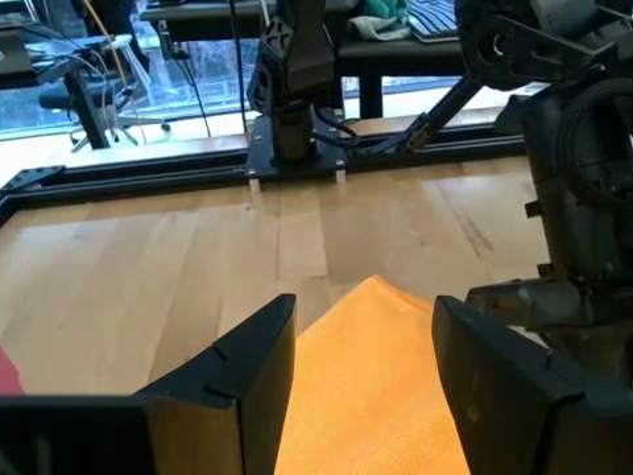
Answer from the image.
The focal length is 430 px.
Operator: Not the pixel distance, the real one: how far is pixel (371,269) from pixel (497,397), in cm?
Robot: Looks like 32.1 cm.
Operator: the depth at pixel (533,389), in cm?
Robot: Looks like 6.1 cm.
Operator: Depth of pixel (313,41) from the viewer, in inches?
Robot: Maybe 17.9 in.
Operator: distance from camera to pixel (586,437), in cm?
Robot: 5.1 cm or so.
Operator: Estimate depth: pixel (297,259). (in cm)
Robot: 41.6 cm or so.
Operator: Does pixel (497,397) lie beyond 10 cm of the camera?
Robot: No.
